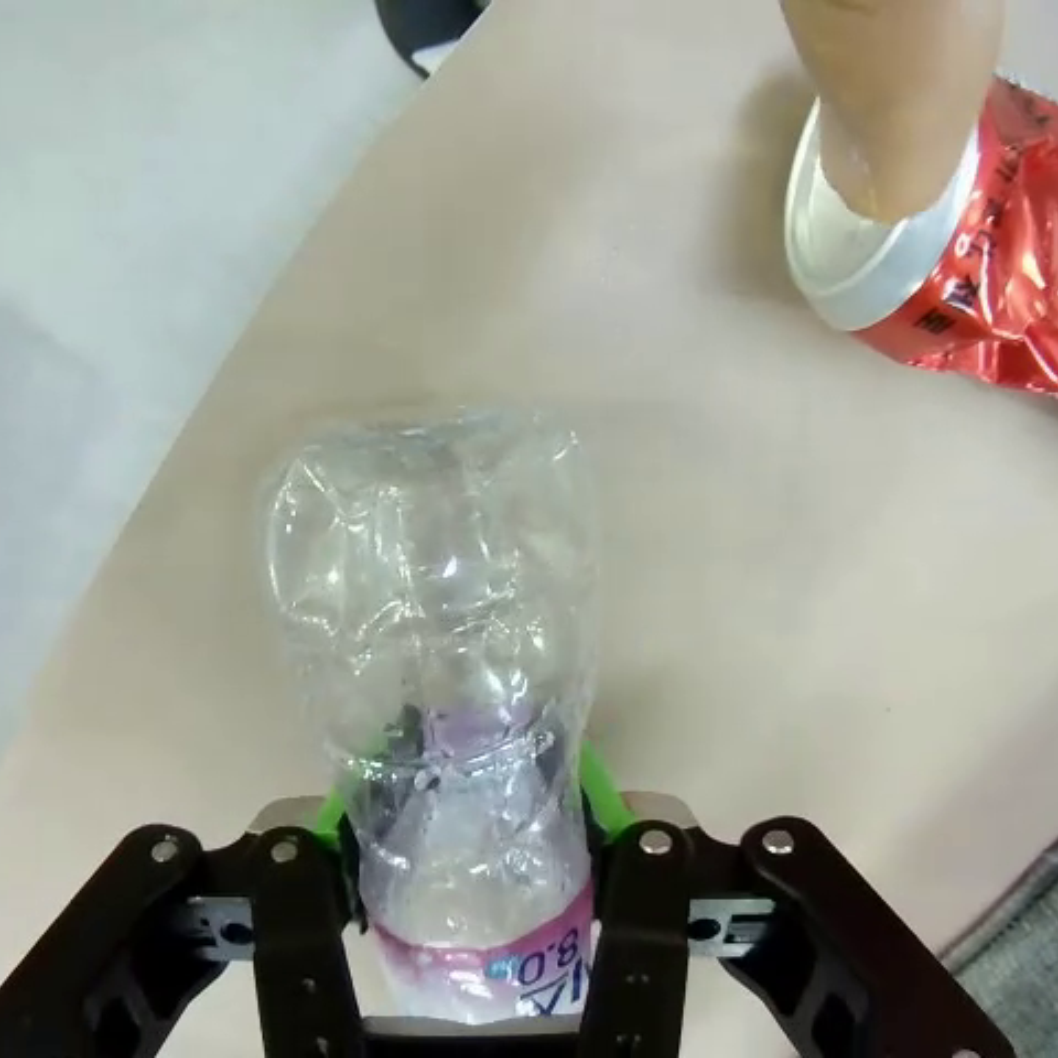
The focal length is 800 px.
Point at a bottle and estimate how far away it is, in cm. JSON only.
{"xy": [430, 545], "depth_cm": 12.5}
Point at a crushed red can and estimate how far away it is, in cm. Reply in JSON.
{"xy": [999, 287], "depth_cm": 8.5}
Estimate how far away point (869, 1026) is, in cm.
6.8
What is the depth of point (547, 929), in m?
0.117
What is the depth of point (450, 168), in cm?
12.3
